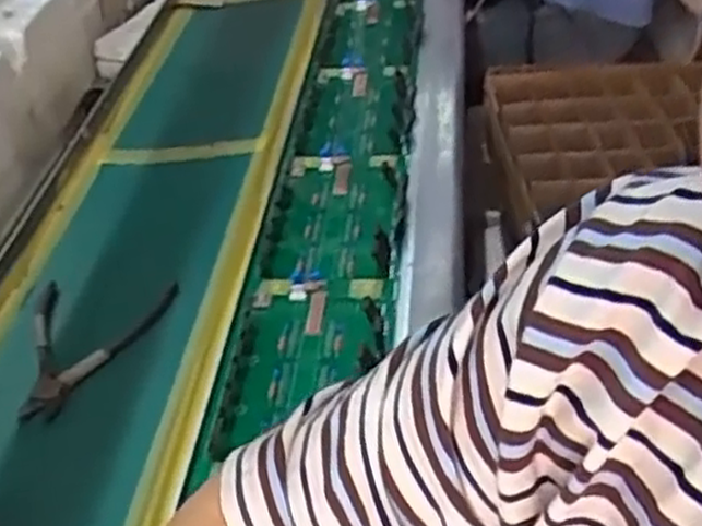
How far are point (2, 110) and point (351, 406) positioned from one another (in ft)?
2.243

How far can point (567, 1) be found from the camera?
136.9cm

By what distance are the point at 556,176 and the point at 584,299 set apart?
1.674 ft

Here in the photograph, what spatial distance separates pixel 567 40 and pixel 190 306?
971mm

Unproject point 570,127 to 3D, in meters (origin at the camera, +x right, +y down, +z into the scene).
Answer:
(0.211, -0.131, 0.824)

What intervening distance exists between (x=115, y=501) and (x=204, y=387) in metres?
0.093

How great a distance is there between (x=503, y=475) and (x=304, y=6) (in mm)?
880

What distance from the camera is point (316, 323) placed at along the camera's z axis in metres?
0.635

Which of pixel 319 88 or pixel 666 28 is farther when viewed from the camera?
pixel 666 28

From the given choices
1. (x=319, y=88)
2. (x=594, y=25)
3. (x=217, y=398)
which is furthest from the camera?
(x=594, y=25)

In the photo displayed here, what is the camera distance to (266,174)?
2.534 feet

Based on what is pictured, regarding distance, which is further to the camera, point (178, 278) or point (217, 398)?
point (178, 278)

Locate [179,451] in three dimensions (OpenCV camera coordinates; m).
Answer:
(-0.109, 0.120, 0.541)

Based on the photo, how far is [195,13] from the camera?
107.9 centimetres

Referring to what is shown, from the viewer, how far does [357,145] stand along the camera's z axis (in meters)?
0.811

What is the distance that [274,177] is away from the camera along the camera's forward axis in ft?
2.513

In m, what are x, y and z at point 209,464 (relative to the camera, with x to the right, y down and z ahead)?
(-0.090, 0.128, 0.541)

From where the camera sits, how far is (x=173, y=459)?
1.763ft

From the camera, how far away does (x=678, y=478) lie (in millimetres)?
248

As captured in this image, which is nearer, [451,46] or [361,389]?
[361,389]

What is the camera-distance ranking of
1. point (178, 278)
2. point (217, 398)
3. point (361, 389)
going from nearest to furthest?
point (361, 389)
point (217, 398)
point (178, 278)

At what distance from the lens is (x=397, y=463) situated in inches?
12.69

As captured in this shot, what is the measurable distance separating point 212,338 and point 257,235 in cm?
11.4
